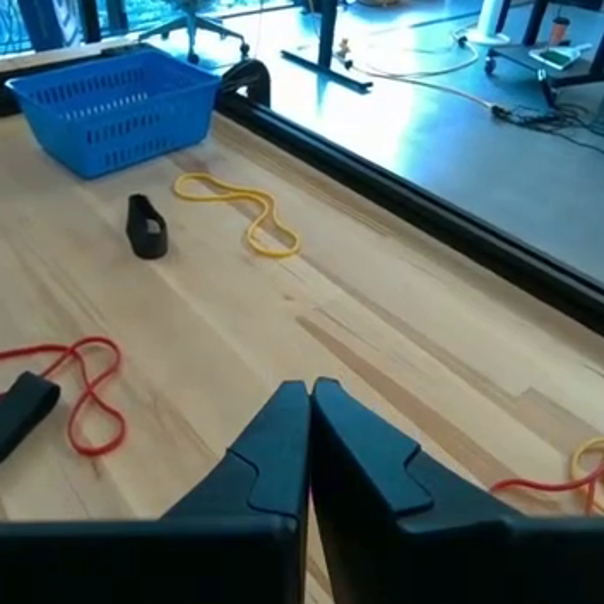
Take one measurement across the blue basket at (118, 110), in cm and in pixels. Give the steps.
Physical size ≈ 15.9 cm
Edges: (34, 132), (215, 91)
Size in pixels = √((215 − 34)² + (132 − 91)²) = 186 px
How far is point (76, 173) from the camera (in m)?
0.463
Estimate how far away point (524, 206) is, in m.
2.087
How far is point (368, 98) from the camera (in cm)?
292.4
